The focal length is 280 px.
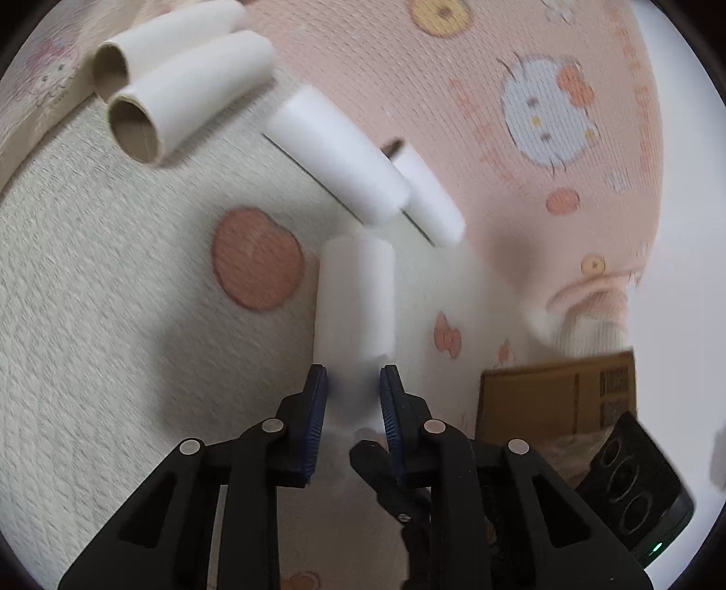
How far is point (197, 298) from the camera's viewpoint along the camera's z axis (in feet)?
0.35

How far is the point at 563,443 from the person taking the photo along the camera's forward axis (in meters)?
0.19

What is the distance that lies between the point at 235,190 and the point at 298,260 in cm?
5.1

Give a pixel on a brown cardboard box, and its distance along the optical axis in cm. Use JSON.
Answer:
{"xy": [553, 395], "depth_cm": 22.1}

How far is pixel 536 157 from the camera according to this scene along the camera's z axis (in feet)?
0.90

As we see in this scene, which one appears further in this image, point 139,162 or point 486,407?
point 486,407

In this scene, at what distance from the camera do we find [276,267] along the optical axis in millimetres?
137

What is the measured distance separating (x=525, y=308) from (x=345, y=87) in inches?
18.58

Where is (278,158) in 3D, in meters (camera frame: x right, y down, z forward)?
(-0.047, -0.085, 0.145)

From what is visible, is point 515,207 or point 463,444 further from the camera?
point 515,207

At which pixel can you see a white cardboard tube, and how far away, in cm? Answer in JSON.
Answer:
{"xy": [356, 295], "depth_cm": 13.2}

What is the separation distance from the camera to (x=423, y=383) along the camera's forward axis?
8.28 inches

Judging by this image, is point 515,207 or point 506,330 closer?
point 515,207

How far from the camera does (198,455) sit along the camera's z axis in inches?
2.46

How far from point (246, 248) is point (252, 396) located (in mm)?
70

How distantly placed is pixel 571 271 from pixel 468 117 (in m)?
0.40

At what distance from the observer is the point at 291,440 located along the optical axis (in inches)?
2.95

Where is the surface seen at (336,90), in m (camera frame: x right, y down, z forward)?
(-0.017, -0.176, 0.183)

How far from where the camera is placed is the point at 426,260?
242 millimetres
